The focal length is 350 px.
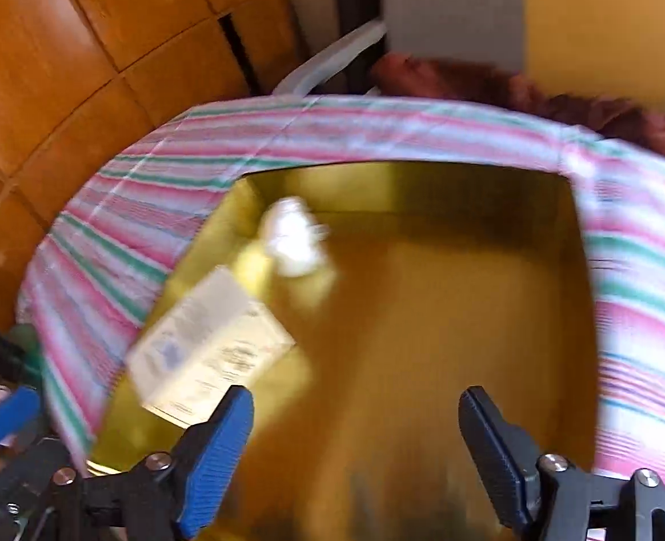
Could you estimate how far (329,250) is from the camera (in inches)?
10.98

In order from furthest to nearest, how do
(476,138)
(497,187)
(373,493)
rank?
(476,138) > (497,187) > (373,493)

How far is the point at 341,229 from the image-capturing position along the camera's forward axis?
0.29m

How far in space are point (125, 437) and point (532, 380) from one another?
0.26 metres

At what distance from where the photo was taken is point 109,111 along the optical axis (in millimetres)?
696

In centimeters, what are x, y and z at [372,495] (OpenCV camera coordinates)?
(2.0, 12.2, 16.2)

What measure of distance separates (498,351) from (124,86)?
0.98 m

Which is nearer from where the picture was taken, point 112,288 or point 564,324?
point 564,324

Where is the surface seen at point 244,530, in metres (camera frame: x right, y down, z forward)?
(-0.056, 0.155, 0.165)

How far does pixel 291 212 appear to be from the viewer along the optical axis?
0.26m

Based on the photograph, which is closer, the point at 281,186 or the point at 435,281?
the point at 435,281

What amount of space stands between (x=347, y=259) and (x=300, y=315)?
5.6cm

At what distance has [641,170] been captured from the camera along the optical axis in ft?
0.77

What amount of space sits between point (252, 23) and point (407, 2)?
1.806 ft

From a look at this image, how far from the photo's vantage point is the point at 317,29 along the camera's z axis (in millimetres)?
1135

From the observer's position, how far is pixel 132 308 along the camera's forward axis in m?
0.32

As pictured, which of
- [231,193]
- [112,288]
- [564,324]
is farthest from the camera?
[112,288]

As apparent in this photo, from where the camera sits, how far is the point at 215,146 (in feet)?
1.60

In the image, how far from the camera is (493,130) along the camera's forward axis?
1.051ft

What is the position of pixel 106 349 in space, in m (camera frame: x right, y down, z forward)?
(-0.234, 0.075, 0.300)

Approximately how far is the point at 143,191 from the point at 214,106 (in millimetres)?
251

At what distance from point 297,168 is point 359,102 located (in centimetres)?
21.4

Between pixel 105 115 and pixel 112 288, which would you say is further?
pixel 105 115
